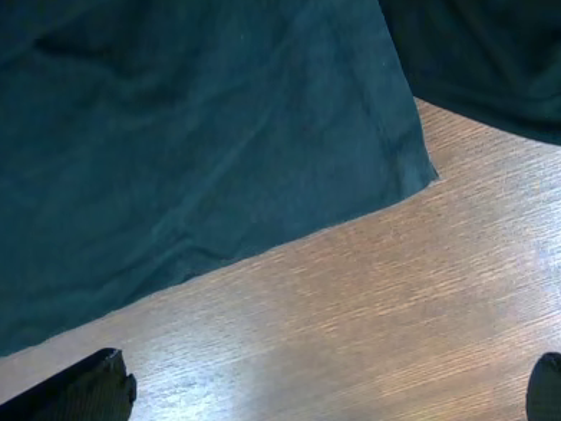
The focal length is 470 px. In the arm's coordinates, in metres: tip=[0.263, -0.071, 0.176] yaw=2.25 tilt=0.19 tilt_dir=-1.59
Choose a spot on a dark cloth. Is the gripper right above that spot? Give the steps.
Dark cloth: pixel (147, 107)
Where the gripper would land: (376, 169)
Offset right in the image ≈ -0.138 m
Offset up in the image ≈ 0.032 m
Image right, in the arm's axes = (cos(yaw), sin(yaw)) = (cos(2.25), sin(2.25)) = (-0.628, 0.778)
Image up, in the arm's axes = (-sin(yaw), cos(yaw)) = (-0.778, -0.628)
Move = offset right · image right + offset up · image up = -0.138 · (-0.628, 0.778) + 0.032 · (-0.778, -0.628) = (0.062, -0.127) m
Goal = tip + move = (0.263, -0.071) + (0.062, -0.127) = (0.325, -0.198) m
Length of the move = √(0.062² + (-0.127)²) = 0.141 m
Lined up (within 0.02 m)? 0.141 ≥ 0.02, so no
